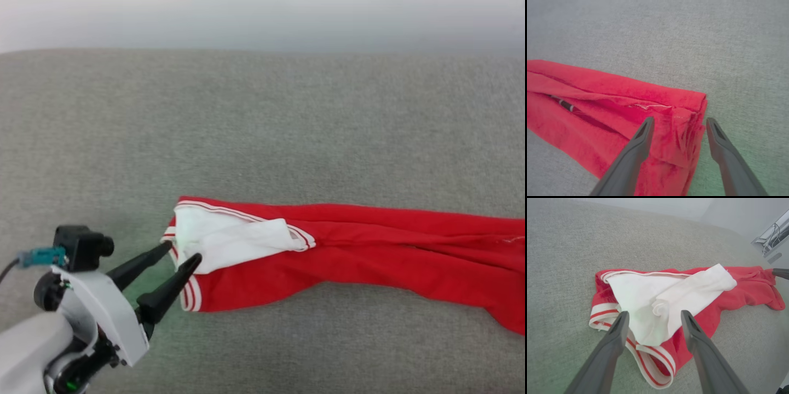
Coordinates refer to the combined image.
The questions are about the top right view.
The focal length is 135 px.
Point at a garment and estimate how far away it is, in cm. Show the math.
Location: (585, 89)
Opposite edges: (588, 170), (608, 73)
Size in the image = sqrt((608 - 588)^2 + (170 - 73)^2) = 99 px
Actual size: about 10.6 cm
Distance = focal length * actual size / size in the image = 135 * 10.6 / 99 = 14.5 cm
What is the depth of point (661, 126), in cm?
13.0
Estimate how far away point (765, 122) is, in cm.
13.1
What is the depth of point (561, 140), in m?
0.140
